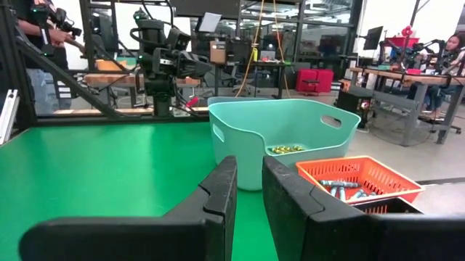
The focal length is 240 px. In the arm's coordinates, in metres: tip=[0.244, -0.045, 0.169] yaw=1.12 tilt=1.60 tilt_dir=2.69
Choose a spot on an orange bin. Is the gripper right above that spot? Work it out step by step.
Orange bin: pixel (359, 170)
Spot straight below the gripper: below the image
Error right in the image ≈ 0.230 m
Error up in the image ≈ 0.282 m
Image right, in the arm's axes = (cos(yaw), sin(yaw)) = (cos(1.12), sin(1.12)) = (0.436, 0.900)
Image up, in the arm's axes = (-sin(yaw), cos(yaw)) = (-0.900, 0.436)
Move = error right · image right + error up · image up = 0.230 · (0.436, 0.900) + 0.282 · (-0.900, 0.436) = (-0.154, 0.330) m
Goal = tip + move = (0.244, -0.045) + (-0.154, 0.330) = (0.090, 0.285) m
Length of the move = √((-0.154)² + 0.330²) = 0.364 m
Lined up (within 0.02 m)? 0.364 ≥ 0.02, so no
